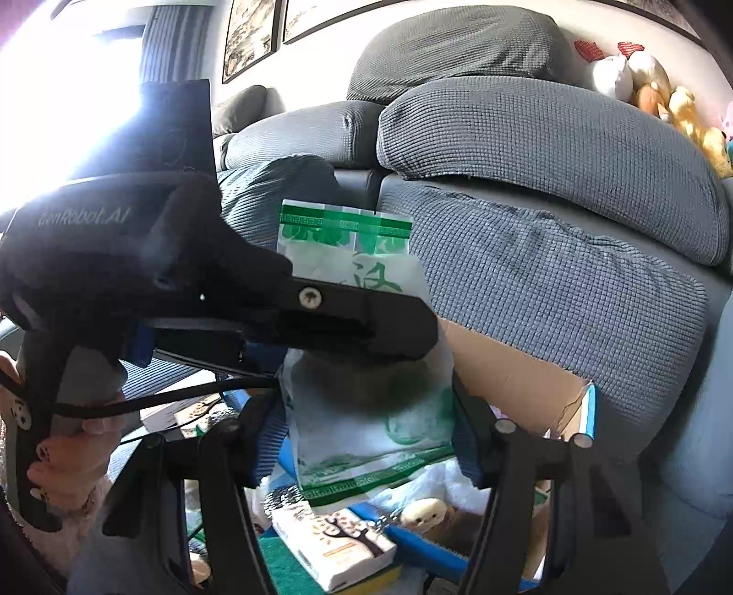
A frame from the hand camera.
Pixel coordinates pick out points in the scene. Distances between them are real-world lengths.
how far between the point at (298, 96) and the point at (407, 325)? 118.2 centimeters
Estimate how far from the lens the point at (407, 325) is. 7.4 centimeters
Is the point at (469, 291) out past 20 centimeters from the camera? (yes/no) yes
